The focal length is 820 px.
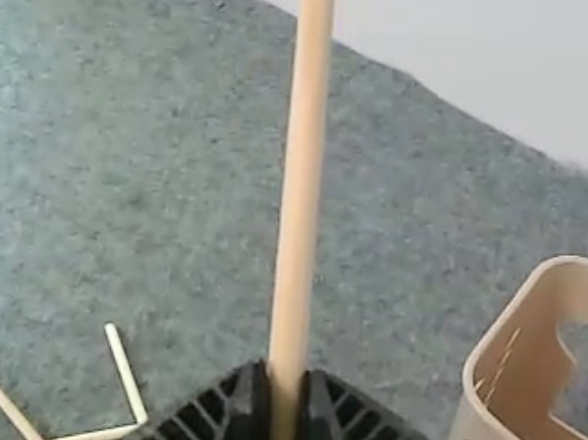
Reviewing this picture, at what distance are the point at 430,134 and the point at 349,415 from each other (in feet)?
1.498

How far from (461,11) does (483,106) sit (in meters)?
0.070

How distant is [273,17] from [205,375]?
31.0 centimetres

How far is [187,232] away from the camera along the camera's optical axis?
0.508 meters

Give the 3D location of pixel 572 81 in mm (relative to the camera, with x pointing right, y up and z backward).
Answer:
(171, 85, -501)

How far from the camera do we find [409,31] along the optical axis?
56.5cm

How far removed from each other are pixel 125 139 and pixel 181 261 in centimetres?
11.1

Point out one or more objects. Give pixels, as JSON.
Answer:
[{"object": "beige basket", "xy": [565, 400]}]

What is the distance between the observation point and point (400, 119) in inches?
22.45

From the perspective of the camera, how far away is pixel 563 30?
48.4cm

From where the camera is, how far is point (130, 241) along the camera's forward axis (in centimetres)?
50.4

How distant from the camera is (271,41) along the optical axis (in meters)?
0.622

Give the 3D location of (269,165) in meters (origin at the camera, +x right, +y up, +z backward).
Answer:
(-0.016, 0.036, -0.543)

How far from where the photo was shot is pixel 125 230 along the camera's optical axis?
510mm

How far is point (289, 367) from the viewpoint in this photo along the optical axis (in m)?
0.135

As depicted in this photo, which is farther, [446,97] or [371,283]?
[446,97]

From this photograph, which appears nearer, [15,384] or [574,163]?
[15,384]
